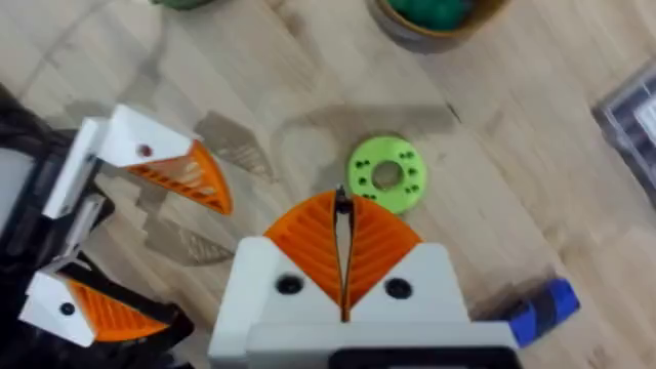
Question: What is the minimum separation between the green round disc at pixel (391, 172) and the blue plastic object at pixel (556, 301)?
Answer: 175 mm.

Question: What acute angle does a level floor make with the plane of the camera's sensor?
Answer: 12°.

